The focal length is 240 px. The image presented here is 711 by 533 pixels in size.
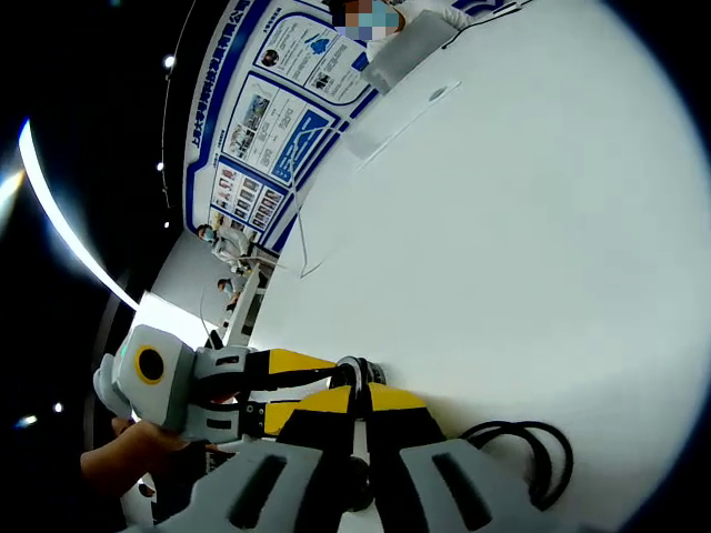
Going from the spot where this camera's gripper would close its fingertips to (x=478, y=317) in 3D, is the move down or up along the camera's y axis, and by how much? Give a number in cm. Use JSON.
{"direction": "up", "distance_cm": 4.1}

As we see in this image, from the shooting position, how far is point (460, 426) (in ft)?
0.267

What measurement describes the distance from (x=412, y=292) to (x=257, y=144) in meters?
2.729

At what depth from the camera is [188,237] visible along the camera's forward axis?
358.7 cm

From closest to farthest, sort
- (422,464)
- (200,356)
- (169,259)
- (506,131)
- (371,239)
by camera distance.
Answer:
1. (422,464)
2. (506,131)
3. (200,356)
4. (371,239)
5. (169,259)

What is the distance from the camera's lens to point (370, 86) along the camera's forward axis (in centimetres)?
152.5

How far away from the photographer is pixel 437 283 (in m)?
0.138

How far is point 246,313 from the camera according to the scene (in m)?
1.877

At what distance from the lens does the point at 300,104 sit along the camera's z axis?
1.725m

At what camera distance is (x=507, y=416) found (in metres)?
0.067

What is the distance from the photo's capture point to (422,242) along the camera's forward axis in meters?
0.167

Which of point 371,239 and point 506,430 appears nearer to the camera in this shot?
point 506,430

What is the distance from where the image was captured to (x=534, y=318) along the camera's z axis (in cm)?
7.7

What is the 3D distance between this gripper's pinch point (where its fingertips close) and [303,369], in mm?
43

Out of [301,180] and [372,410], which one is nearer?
[372,410]

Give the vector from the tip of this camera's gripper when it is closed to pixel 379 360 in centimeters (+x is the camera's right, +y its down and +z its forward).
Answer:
(0.9, -0.5, 2.3)

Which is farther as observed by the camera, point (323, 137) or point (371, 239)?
point (323, 137)

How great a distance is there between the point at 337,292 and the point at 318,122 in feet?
7.368

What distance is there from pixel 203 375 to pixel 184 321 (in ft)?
13.849

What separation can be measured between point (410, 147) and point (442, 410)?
29.3cm

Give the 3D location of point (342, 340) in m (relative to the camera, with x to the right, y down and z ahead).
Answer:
(-0.015, 0.057, 0.199)

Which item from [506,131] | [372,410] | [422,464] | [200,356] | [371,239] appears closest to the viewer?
[422,464]

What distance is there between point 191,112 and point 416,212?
3.070m

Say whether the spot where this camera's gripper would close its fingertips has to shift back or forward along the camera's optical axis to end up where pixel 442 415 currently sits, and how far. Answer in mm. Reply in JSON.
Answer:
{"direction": "back", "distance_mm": 34}

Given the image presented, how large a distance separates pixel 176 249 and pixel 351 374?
476.3cm

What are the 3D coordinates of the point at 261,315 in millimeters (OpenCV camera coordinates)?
(-281, 117, 624)

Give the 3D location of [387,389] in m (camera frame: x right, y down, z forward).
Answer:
(0.013, 0.053, 0.100)
